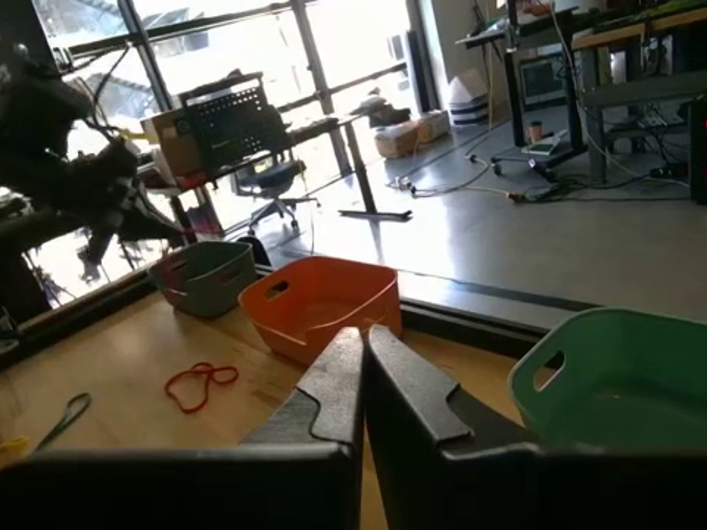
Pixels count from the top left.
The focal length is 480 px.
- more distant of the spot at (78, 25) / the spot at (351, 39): The spot at (351, 39).
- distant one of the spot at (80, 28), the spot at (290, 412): The spot at (80, 28).
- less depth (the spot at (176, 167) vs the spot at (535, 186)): The spot at (176, 167).
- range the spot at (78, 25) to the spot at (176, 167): 1.8 m.
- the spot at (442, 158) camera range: 4.5 m.
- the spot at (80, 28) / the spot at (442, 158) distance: 3.1 m.
